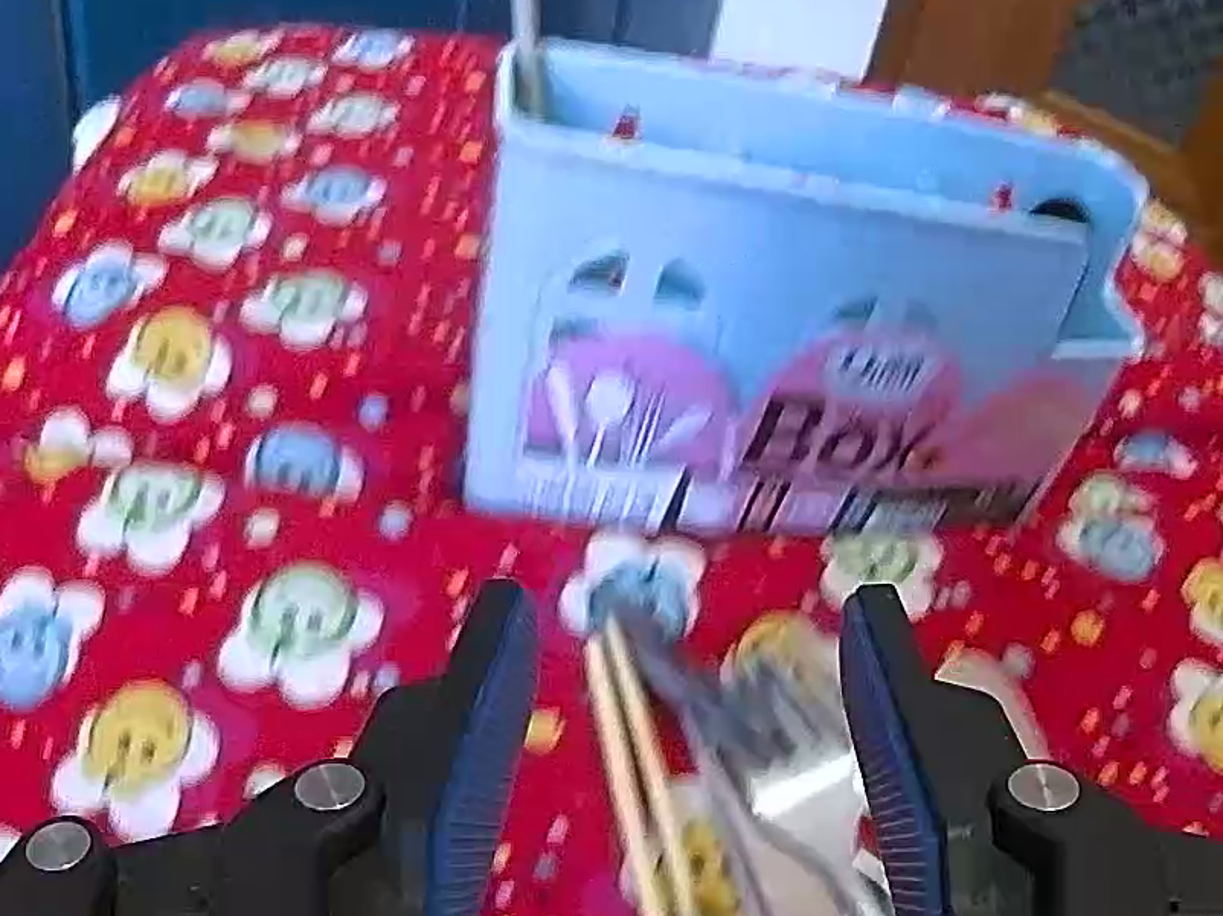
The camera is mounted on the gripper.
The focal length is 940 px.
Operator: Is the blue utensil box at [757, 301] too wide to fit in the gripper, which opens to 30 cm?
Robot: Nope
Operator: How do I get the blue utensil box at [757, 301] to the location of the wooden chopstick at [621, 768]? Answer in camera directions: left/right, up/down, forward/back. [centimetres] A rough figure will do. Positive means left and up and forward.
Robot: 3, -11, -2
